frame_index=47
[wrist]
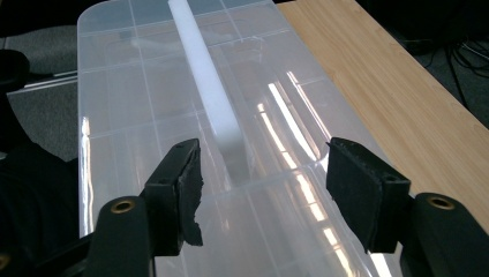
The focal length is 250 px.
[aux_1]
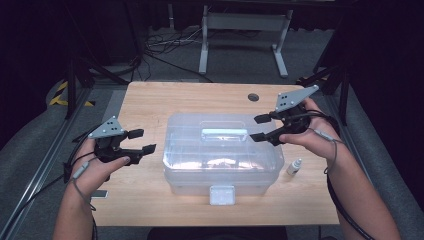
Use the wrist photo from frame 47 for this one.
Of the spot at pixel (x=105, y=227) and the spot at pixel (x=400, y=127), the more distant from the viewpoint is the spot at pixel (x=400, y=127).
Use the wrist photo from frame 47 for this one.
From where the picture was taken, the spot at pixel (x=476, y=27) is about 1372 mm away.
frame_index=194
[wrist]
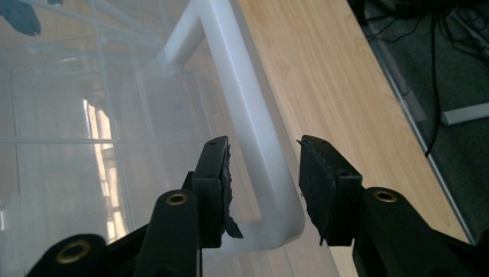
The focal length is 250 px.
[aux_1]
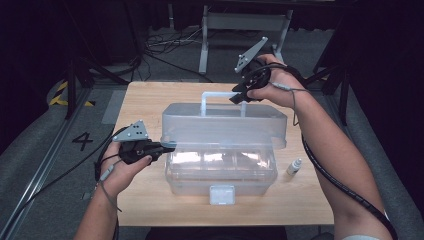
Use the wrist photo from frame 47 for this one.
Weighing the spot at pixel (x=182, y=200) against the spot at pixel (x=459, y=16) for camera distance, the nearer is the spot at pixel (x=182, y=200).
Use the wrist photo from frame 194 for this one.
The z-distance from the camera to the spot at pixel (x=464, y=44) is 1388 mm.
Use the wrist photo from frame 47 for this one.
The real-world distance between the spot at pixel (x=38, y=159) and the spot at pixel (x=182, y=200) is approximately 415 mm.
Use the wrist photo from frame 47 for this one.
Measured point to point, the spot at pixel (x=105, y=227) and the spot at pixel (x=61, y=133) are 1336 mm apart.
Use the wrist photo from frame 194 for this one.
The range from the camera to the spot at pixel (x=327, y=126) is 400 mm.
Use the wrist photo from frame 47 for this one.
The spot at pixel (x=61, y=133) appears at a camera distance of 1130 mm.
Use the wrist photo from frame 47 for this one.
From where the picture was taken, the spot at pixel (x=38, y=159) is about 372 mm away.
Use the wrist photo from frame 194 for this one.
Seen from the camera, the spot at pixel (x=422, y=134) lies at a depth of 1179 mm.
